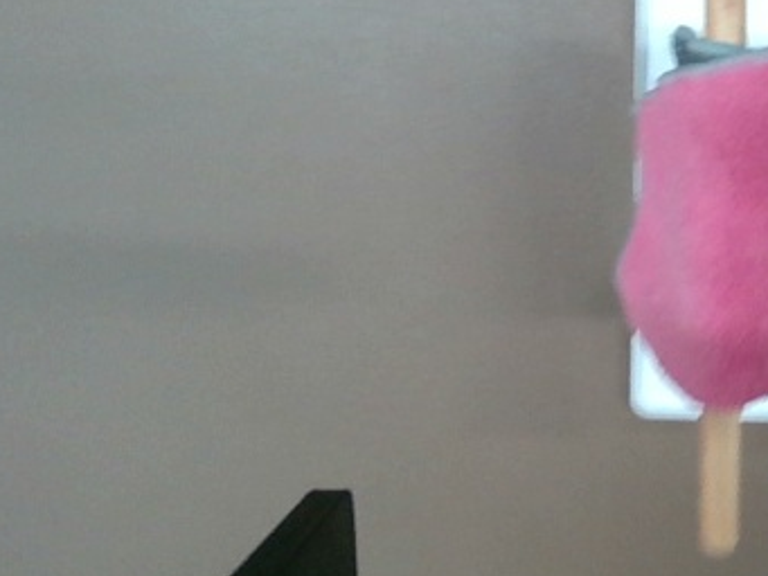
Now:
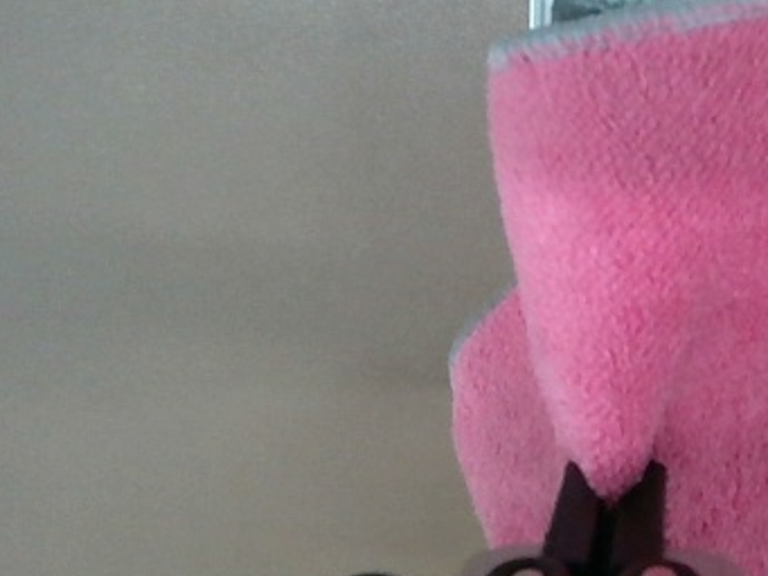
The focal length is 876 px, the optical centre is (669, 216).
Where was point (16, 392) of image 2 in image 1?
[284, 324]
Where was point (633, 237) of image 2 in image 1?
[733, 159]
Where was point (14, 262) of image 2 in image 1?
[289, 233]
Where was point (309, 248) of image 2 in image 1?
[487, 218]
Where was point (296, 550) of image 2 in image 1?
[470, 433]
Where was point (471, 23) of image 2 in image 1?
[596, 67]
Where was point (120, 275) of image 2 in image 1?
[359, 240]
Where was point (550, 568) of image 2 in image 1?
on the gripper
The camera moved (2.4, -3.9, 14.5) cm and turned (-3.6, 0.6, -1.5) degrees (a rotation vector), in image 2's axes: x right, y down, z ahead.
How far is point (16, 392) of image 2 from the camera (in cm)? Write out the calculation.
Match in image 1: (284, 324)
Lens distortion: too large to triangulate
Estimated depth: about 30.1 cm
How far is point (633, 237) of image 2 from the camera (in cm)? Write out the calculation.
Match in image 1: (733, 159)
Lens distortion: small
With the camera's turn undone = (733, 159) rotated by (3.6, -0.6, 1.5) degrees = (726, 105)
Parallax in y = 105 - 237 = -132 px
Pixels from centre = 105 - 216 = -111 px
Depth = (focal length * move down - pixels from centre * move ahead) / parallax = (876 * (-3.9) - (-111) * 14.5) / (-132) = (-3416.4 - (-1609.5)) / (-132) = -1806.9 / (-132) = 13.7 cm
